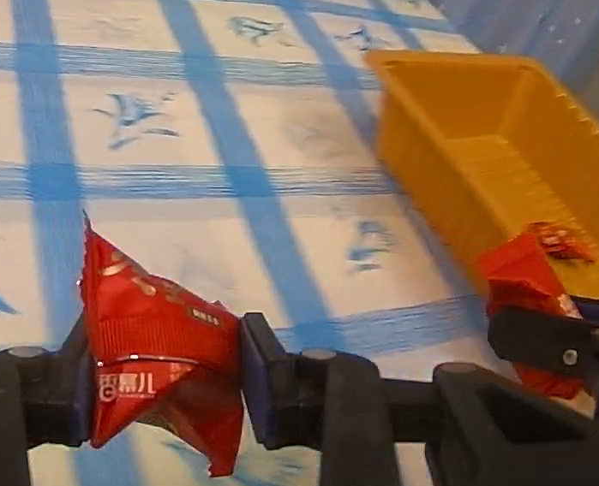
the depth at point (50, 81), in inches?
Its depth is about 14.2 inches.
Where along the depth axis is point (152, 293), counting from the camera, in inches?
Approximately 5.3 inches.
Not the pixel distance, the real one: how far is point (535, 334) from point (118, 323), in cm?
roughly 13.8 centimeters
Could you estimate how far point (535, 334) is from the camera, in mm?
Somewhere near 202 millimeters.
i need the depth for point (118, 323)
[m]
The camera is 0.128 meters from point (118, 323).
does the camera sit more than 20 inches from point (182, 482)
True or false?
False
